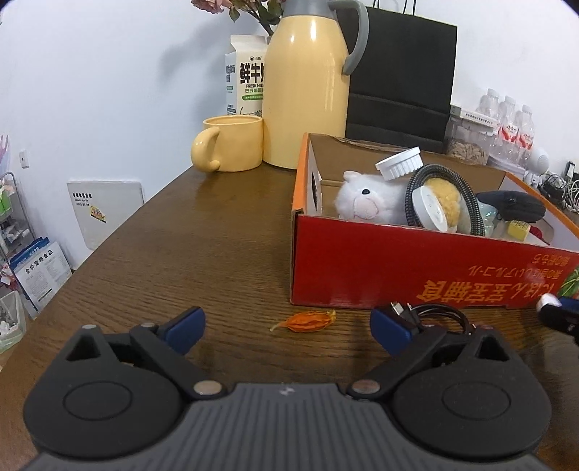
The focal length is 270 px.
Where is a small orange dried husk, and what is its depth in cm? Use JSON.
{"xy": [304, 321], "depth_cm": 16.1}
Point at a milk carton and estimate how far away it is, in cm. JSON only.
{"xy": [245, 80], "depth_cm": 41.2}
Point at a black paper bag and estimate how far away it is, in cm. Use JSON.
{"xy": [401, 72], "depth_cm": 41.5}
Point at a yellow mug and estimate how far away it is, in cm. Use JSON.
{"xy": [232, 144], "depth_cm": 37.4}
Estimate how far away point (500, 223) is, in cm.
20.2
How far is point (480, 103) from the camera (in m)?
0.48
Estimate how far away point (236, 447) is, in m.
0.04
